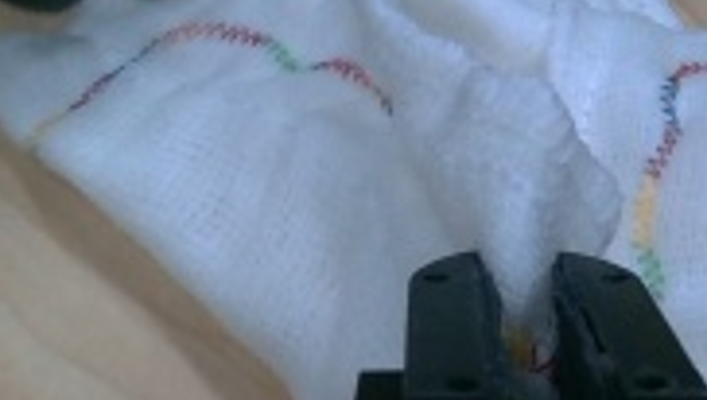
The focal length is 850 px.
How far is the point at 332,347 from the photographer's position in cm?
13.3

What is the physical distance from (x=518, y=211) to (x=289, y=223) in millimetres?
49

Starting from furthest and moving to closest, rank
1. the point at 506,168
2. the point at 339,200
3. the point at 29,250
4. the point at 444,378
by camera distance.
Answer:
the point at 29,250, the point at 339,200, the point at 506,168, the point at 444,378

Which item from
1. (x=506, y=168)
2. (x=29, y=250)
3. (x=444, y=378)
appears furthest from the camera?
(x=29, y=250)

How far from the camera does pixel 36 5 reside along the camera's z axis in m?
0.160

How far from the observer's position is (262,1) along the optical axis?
0.617 ft

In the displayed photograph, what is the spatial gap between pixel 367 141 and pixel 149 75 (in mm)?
49

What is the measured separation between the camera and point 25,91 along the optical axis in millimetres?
180

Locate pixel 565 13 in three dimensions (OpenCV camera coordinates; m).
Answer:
(0.044, -0.038, 0.172)

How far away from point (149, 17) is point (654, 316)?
0.464 ft

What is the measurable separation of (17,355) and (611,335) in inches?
4.58

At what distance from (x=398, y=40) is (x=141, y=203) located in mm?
56

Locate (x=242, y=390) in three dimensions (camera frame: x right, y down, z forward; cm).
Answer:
(-2.0, 3.5, 15.7)

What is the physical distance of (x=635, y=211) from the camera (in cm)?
14.5

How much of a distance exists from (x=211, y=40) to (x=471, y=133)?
0.079 meters

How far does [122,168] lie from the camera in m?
0.160

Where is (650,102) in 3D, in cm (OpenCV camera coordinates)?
(5.7, -1.9, 15.7)

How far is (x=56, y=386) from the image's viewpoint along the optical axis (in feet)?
0.510

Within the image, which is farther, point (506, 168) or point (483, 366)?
point (506, 168)

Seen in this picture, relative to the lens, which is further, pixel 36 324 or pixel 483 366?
pixel 36 324

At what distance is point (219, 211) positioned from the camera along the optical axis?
5.97 inches

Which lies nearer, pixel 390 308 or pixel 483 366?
pixel 483 366

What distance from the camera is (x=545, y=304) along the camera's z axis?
10.8 centimetres
